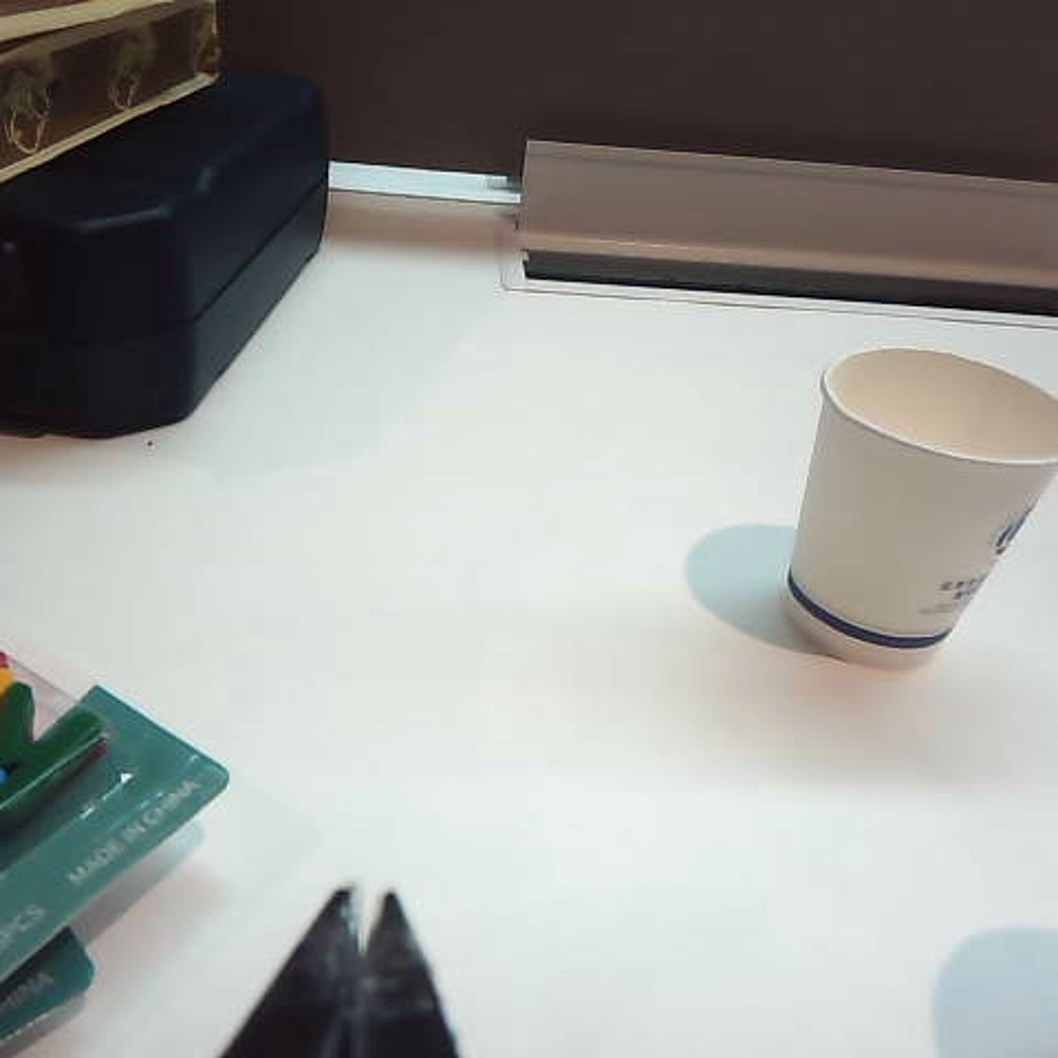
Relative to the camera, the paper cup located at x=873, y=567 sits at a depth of 12 in.
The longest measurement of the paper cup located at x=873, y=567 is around 4 in.
